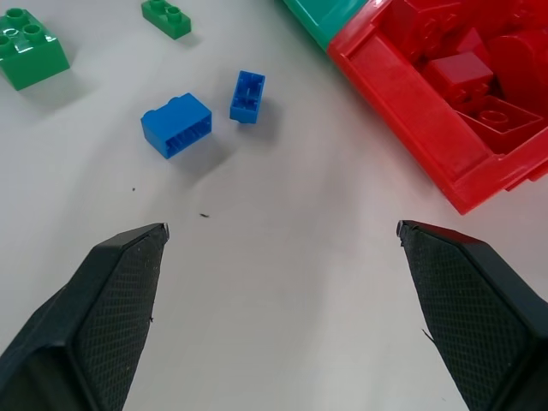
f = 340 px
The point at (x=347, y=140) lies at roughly 0.20 m from the camera.
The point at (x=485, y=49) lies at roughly 0.20 m from the camera.
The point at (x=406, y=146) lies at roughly 0.19 m from the camera.
